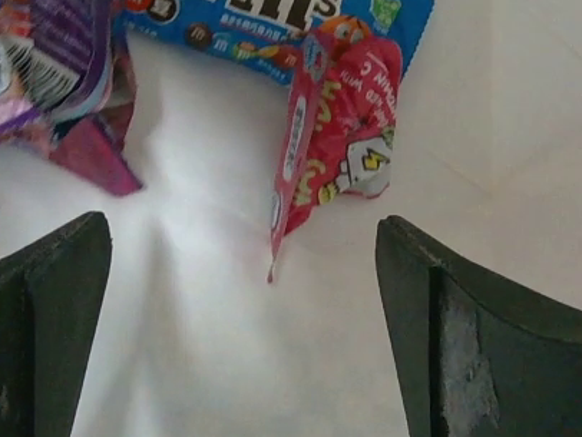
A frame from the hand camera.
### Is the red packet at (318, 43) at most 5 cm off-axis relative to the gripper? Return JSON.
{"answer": true}

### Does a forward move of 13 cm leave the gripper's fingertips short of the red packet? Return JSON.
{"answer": false}

